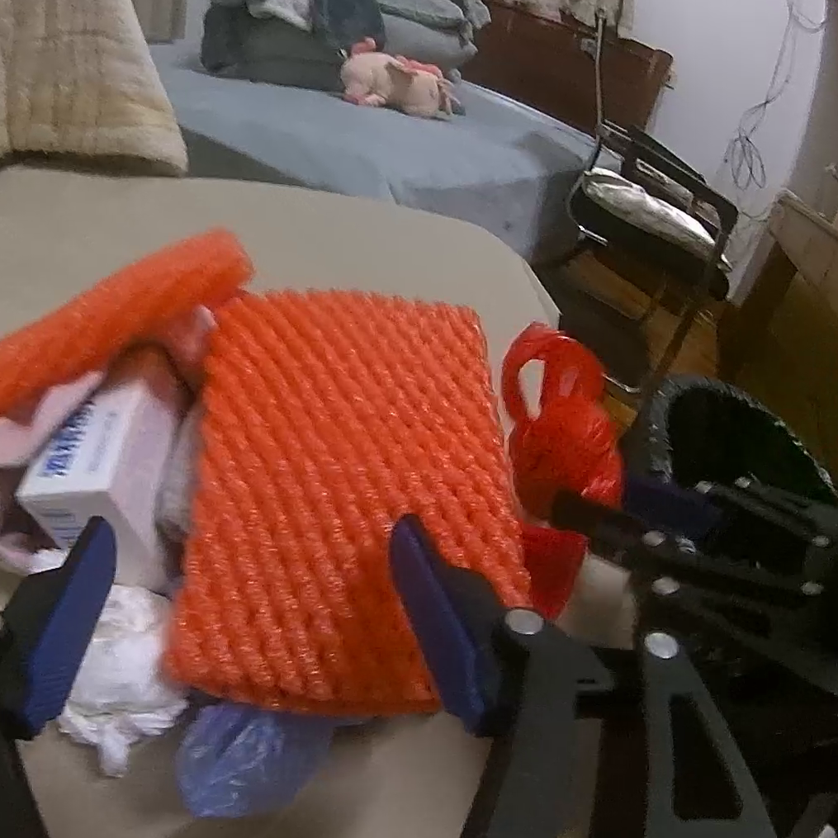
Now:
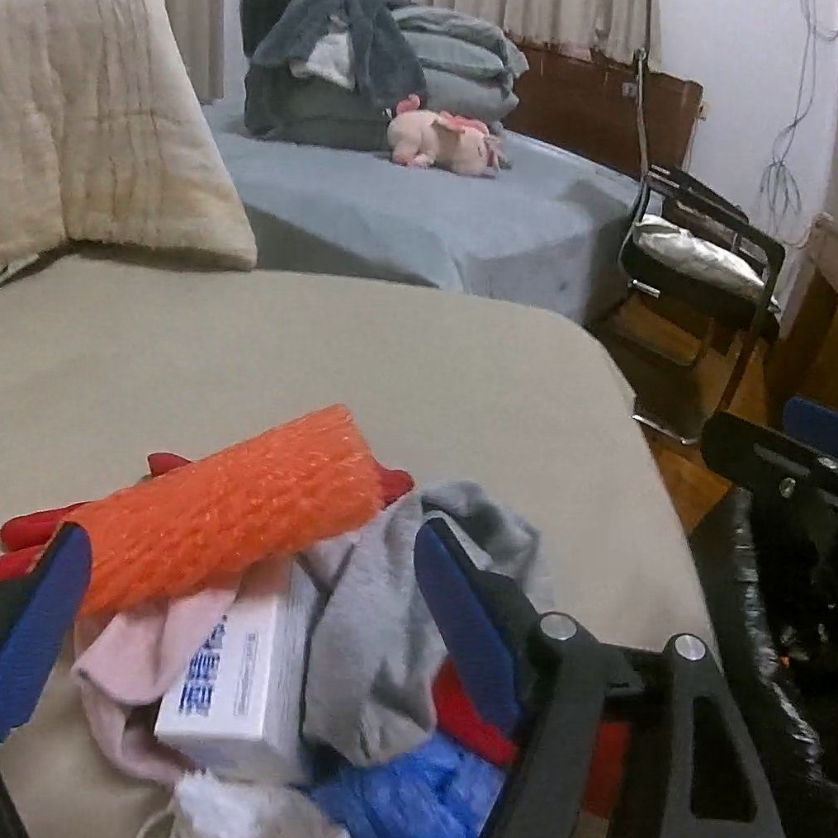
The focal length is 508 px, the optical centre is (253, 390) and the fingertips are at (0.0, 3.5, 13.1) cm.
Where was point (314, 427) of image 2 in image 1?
[193, 245]
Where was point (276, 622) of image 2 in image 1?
[136, 403]
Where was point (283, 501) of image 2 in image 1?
[150, 293]
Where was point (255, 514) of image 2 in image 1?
[126, 309]
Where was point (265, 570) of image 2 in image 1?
[132, 362]
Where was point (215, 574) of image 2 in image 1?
[86, 362]
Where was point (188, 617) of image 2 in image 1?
[59, 397]
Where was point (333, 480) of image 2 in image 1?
[203, 277]
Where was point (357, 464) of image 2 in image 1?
[226, 271]
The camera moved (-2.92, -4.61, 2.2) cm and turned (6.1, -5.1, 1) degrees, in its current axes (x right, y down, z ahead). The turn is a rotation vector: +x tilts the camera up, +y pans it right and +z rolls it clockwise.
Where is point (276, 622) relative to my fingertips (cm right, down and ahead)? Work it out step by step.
Match in image 1: (136, 403)
Lens distortion: too large to triangulate
Estimated depth ≈ 13.7 cm
Right of the camera ≈ 0.7 cm
Down from the camera ≈ 6.8 cm
From the fingertips = (right, down, depth) - fingertips = (0.7, 6.8, 13.7) - (0.0, 3.5, 13.1) = (0.7, 3.3, 0.6) cm
If I closed now, would that point be between the fingertips? no
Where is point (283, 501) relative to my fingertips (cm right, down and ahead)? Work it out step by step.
Match in image 1: (150, 293)
Lens distortion: small
With the camera's turn undone = (150, 293) rotated by (-6.1, 5.1, -1) degrees = (196, 350)
Shift in y = 350 - 501 = -151 px
Pixels from centre = 350 - 390 = -40 px
Depth = (focal length × move down - pixels from centre × move ahead) / shift = (508 × (-4.61) - (-40) × 2.2) / (-151) = (-2341.88 - (-88)) / (-151) = -2253.88 / (-151) = 14.9 cm
Right of the camera = (x - centre x) × depth / focal length = (283 - 253) × 14.9 / 508 = 0.9 cm
Down from the camera = (y - centre y) × depth / focal length = (501 - 390) × 14.9 / 508 = 3.3 cm
From the fingertips = (right, down, depth) - fingertips = (0.9, 3.3, 14.9) - (0.0, 3.5, 13.1) = (0.9, -0.2, 1.8) cm
If I closed now, would that point be between the fingertips? no
